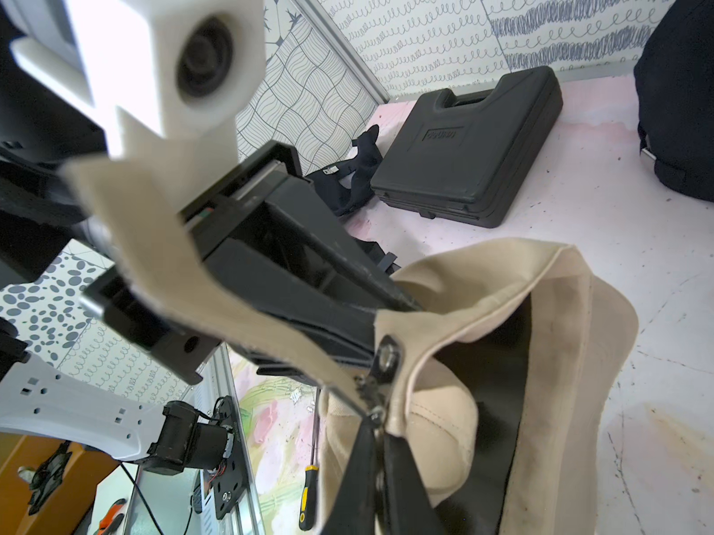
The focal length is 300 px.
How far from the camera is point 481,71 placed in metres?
0.518

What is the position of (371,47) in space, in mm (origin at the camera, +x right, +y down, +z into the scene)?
(35, -466, 669)

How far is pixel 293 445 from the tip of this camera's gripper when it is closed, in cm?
42.1

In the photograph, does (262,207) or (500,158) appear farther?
(500,158)

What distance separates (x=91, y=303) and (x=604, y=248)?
1.195 ft

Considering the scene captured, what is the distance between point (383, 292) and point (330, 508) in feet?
0.222

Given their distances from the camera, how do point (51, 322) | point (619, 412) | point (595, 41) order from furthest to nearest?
point (51, 322) > point (595, 41) > point (619, 412)

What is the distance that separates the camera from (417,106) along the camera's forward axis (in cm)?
50.3

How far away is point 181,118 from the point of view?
71mm

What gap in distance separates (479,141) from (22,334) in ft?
2.912

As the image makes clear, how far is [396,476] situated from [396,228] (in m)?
0.461

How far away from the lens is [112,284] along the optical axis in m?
0.105

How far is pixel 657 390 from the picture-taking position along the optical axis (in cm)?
20.9

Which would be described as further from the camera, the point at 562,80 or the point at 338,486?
the point at 562,80

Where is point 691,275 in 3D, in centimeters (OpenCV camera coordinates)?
(26.5, 0.6, 22.0)

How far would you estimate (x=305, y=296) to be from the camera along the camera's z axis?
0.354ft

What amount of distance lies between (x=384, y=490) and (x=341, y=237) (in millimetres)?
82

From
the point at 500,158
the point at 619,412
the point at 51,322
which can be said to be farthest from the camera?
the point at 51,322

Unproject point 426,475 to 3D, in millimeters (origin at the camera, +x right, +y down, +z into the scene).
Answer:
(16, 44, 69)

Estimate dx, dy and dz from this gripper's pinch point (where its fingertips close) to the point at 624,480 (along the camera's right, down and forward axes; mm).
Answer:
(183, 92, 107)

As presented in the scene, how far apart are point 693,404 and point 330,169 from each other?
61.8 centimetres

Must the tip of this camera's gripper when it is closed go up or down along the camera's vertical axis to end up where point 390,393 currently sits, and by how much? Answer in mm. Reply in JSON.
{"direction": "up", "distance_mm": 17}

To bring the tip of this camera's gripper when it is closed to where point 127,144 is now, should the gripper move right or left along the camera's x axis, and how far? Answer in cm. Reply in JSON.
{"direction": "left", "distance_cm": 6.6}

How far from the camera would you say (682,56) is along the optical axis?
21.8cm

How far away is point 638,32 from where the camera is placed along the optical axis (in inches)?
12.61

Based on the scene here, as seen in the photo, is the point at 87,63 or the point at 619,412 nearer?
the point at 87,63

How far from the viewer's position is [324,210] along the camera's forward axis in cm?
12.8
